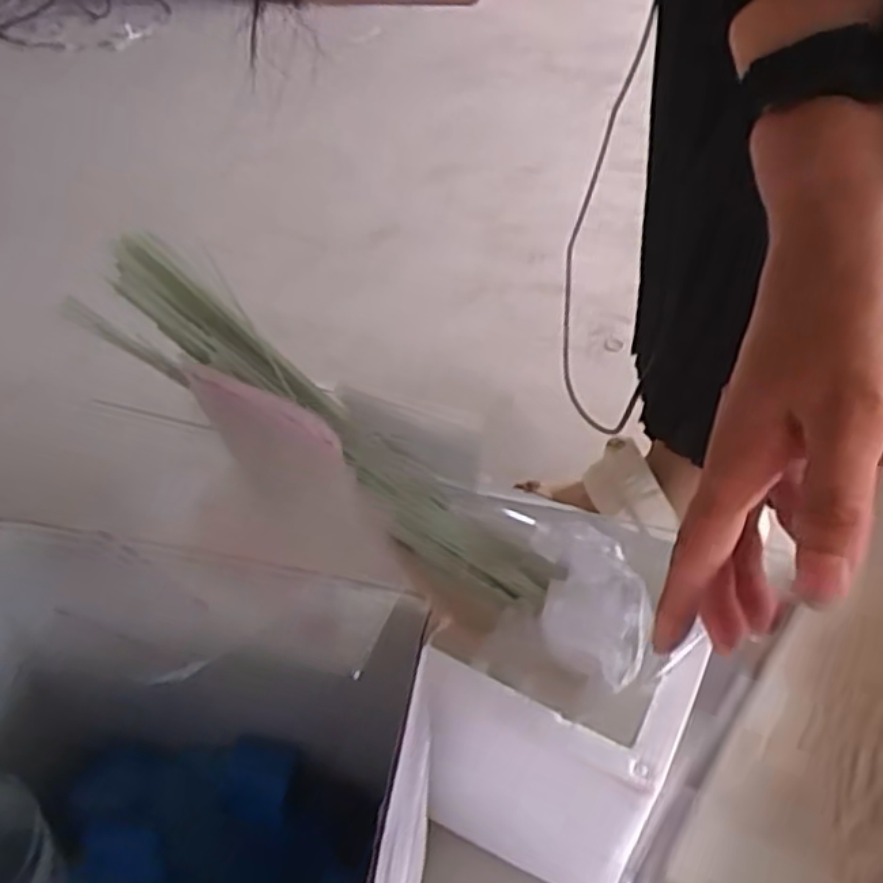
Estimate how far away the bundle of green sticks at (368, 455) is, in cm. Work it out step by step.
Edges: (114, 268), (561, 575)
Real span ≈ 33.1 cm
Span in the image = √((561 − 114)² + (575 − 268)²) = 542 px
Focal length ≈ 820 px
Distance from the camera = focal length × real span / span in the image = 820 × 33.1 / 542 = 50.1 cm
